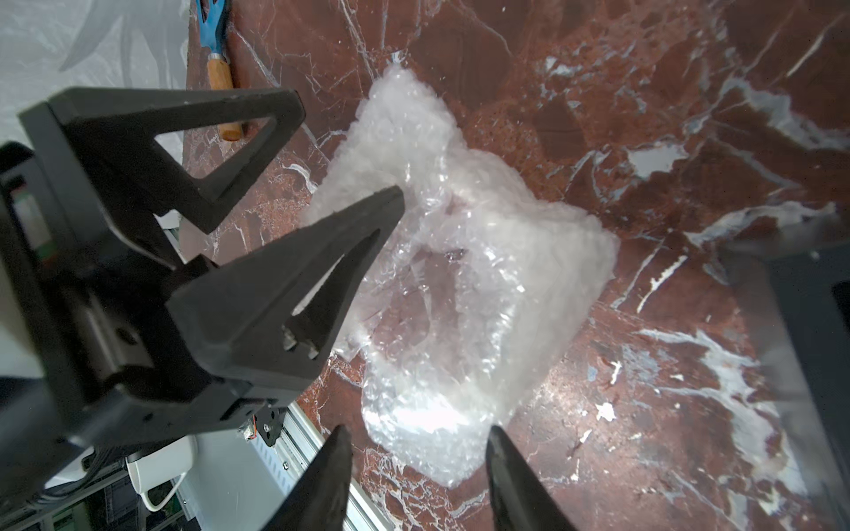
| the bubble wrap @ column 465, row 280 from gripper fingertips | 5.1cm |
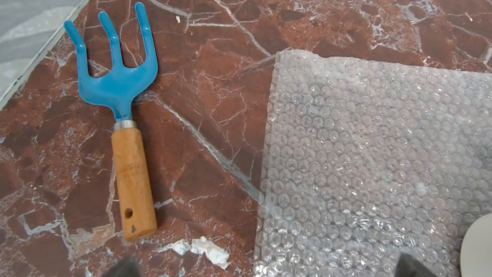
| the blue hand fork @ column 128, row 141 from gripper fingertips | 15.8cm |
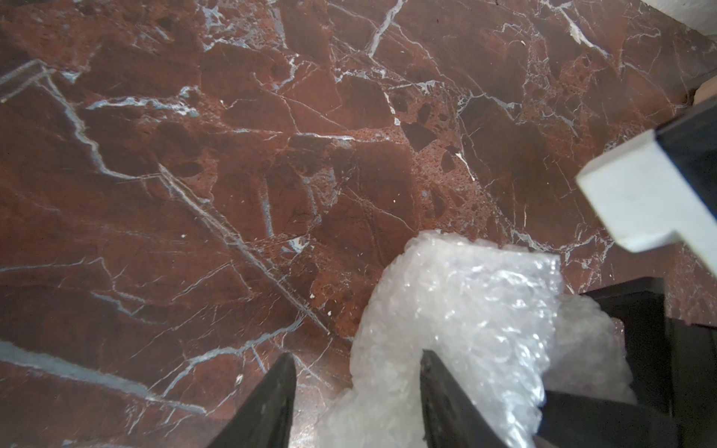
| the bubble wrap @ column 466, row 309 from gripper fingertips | 4.8cm |
